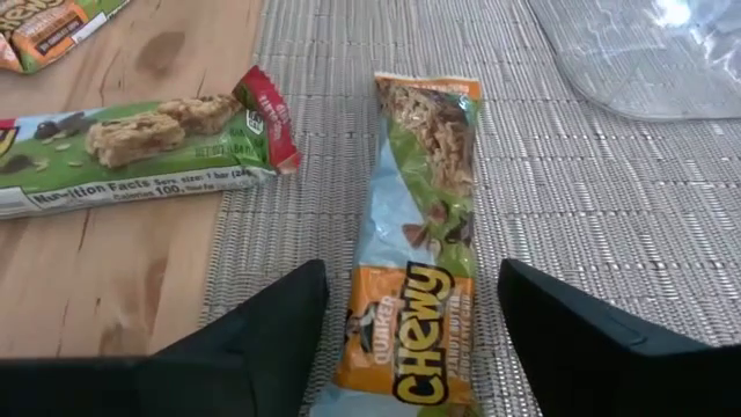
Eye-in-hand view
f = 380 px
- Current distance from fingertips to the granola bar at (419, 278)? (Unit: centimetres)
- 1.8 centimeters
